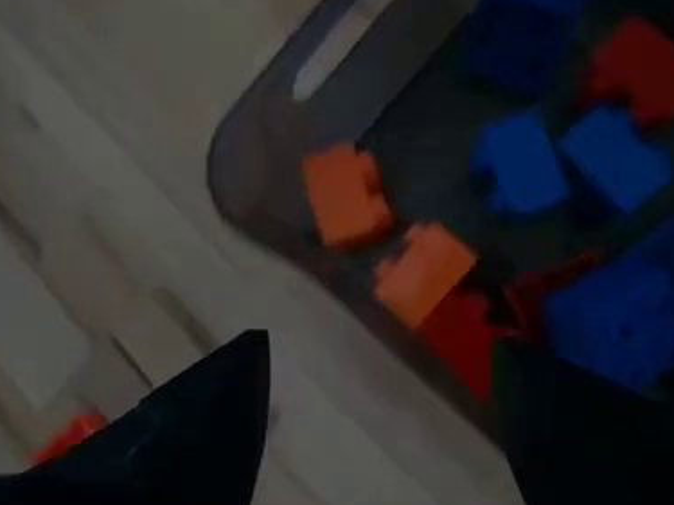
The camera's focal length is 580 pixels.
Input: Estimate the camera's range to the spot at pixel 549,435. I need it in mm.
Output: About 83 millimetres
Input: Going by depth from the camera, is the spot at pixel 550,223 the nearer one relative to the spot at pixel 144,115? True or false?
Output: True
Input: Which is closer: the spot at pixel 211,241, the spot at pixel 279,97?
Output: The spot at pixel 279,97
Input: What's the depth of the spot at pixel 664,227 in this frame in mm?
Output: About 185 millimetres
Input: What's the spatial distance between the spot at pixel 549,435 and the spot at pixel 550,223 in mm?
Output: About 147 millimetres
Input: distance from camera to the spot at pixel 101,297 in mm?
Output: About 261 millimetres
